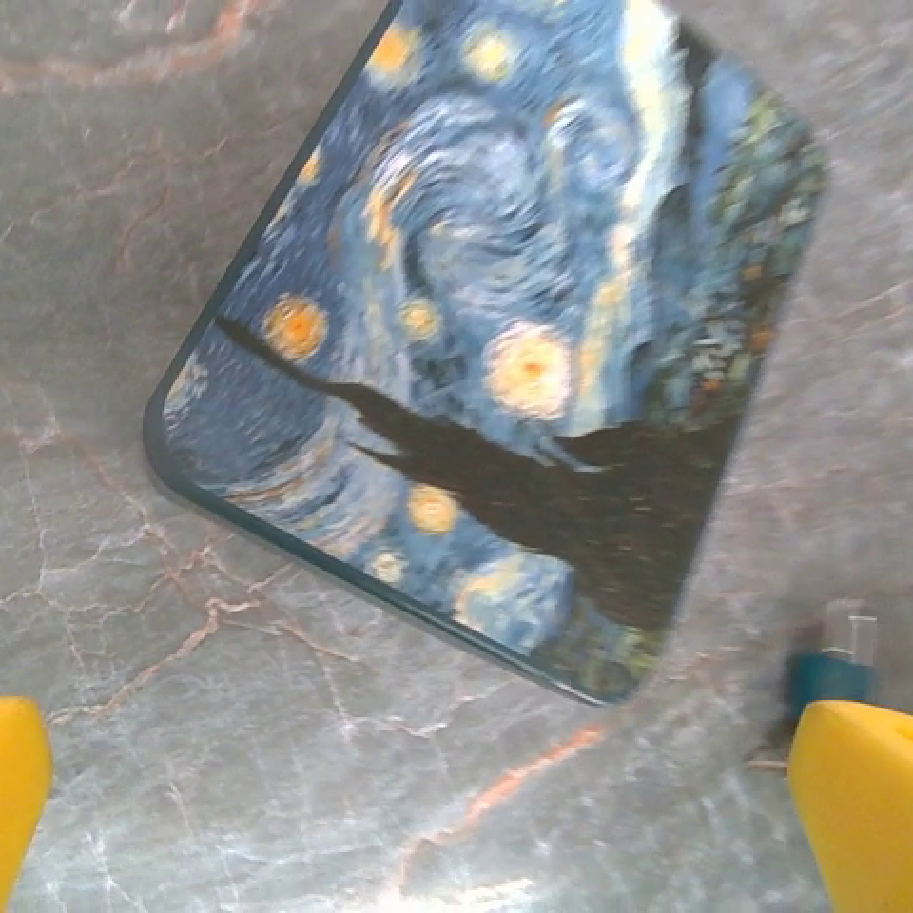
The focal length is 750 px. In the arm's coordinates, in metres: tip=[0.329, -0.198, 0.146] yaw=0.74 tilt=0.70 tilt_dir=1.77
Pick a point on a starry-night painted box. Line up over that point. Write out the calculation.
Starry-night painted box: pixel (463, 379)
Spot straight below the gripper: (239, 637)
Gap right in the picture ~ 0.034 m
Gap up in the picture ~ 0.061 m
Picture right, in the arm's axes = (cos(yaw), sin(yaw)) = (cos(0.74), sin(0.74)) = (0.738, 0.674)
Picture up, in the arm's axes = (-sin(yaw), cos(yaw)) = (-0.674, 0.738)
Move = gap right * picture right + gap up * picture up = 0.034 * (0.738, 0.674) + 0.061 * (-0.674, 0.738) = (-0.016, 0.068) m
Target = tip + move = (0.329, -0.198) + (-0.016, 0.068) = (0.313, -0.130) m
Distance to move = sqrt((-0.016)**2 + 0.068**2) = 0.070 m
Lined up before the move (within 0.02 m)? 0.070 >= 0.02, so no
